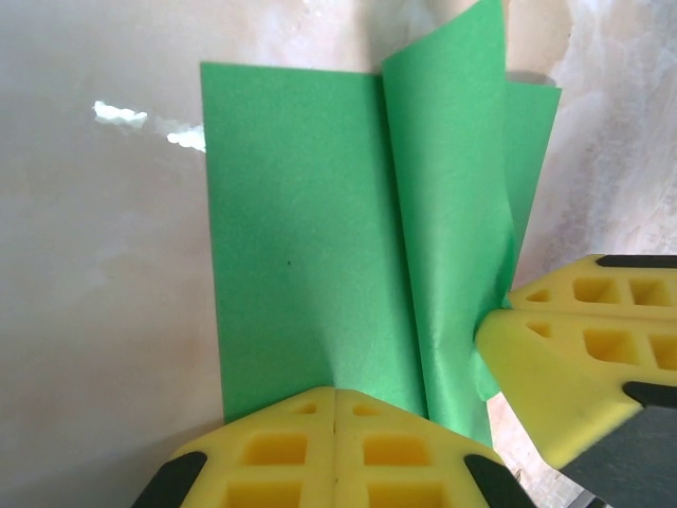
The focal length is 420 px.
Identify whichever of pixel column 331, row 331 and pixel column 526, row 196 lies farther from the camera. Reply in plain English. Pixel column 526, row 196, it's more distant.
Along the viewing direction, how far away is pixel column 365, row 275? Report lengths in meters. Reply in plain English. Estimated at 0.086 metres.
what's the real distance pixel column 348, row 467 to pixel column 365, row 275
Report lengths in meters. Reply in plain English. My estimate is 0.037 metres.
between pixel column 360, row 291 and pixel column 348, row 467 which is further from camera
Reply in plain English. Pixel column 360, row 291 is deeper.
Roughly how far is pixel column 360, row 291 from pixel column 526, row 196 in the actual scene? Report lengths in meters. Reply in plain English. approx 0.064 metres
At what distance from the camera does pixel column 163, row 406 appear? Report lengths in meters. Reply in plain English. It's roughly 0.067 metres from the lens.
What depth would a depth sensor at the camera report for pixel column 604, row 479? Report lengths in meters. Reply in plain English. Around 0.092 metres.
